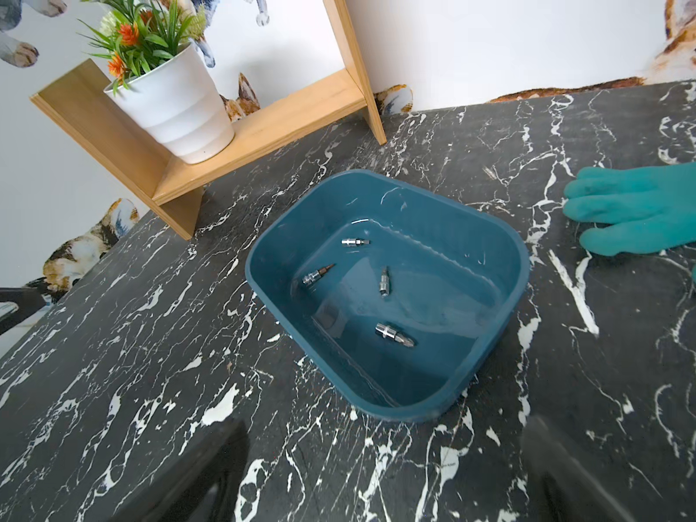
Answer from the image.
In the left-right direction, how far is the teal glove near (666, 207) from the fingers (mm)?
233 millimeters to the right
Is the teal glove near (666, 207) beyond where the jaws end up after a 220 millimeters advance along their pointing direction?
No
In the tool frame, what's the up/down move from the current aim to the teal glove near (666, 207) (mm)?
18 millimeters up
